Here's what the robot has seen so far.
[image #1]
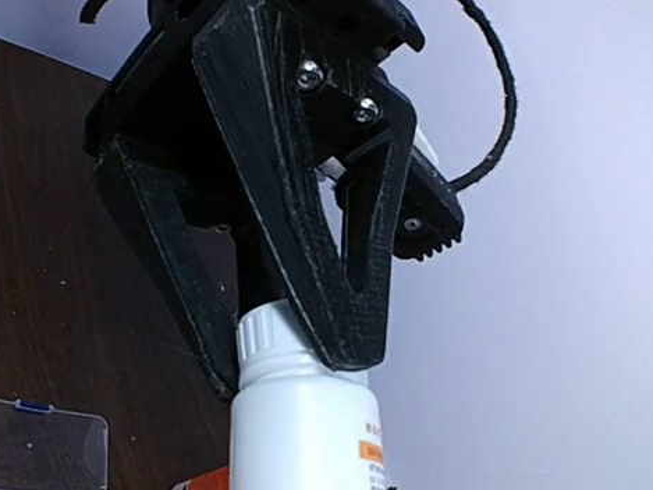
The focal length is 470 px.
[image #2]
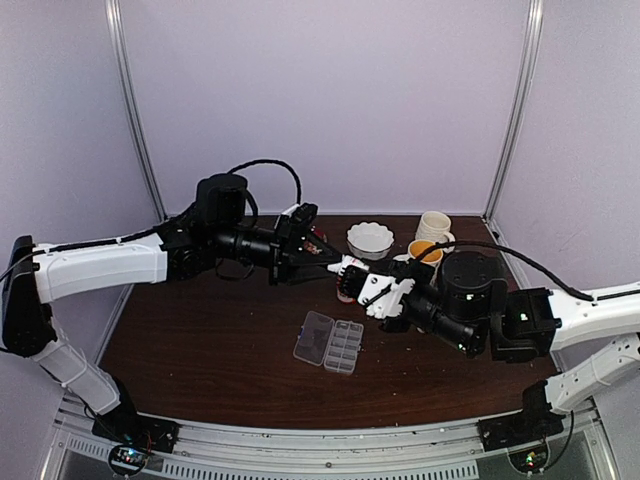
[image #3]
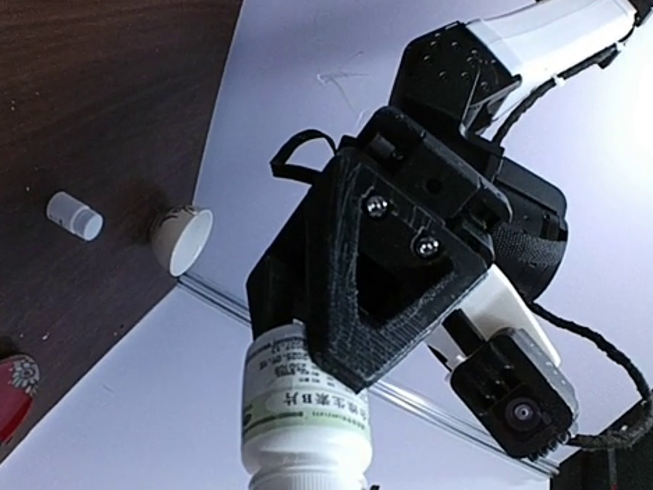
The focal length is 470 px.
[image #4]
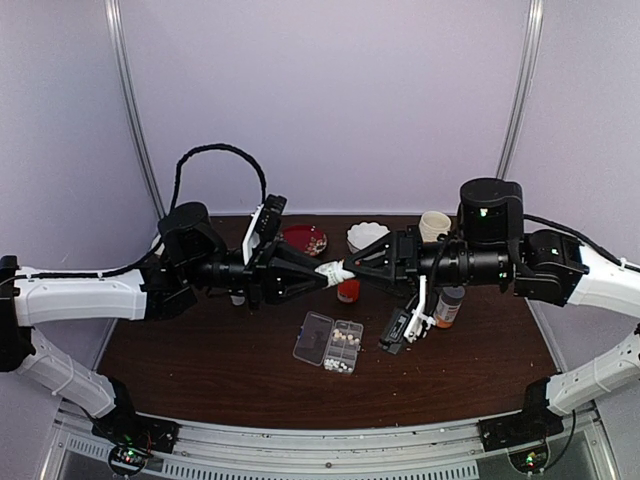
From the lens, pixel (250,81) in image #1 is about 8.8 cm away.
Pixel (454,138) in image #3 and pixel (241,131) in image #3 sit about 57.0 cm from each other.
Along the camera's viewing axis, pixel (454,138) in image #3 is 25.6 cm out.
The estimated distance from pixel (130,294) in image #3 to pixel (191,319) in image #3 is 19.5 cm.
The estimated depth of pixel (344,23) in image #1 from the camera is 11.2 cm.
